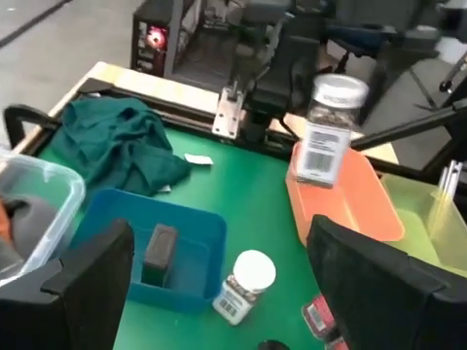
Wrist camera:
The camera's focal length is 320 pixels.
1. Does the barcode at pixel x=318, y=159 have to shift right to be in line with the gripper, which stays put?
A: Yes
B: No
B
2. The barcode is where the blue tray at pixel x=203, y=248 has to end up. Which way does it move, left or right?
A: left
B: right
B
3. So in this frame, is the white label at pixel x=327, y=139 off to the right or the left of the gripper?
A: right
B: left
A
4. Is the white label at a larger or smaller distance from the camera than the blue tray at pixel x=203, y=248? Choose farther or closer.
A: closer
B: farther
A
